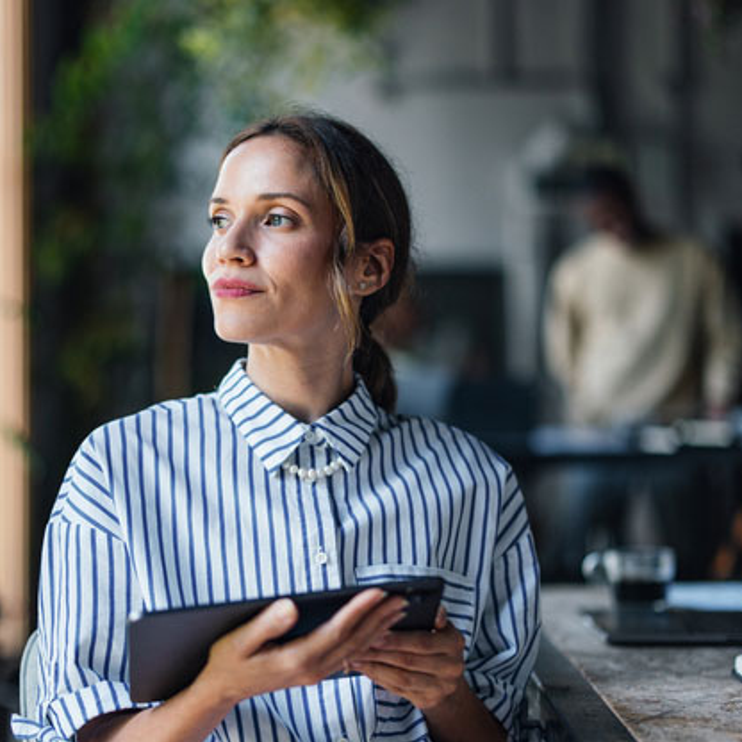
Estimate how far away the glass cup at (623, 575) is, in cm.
169.8
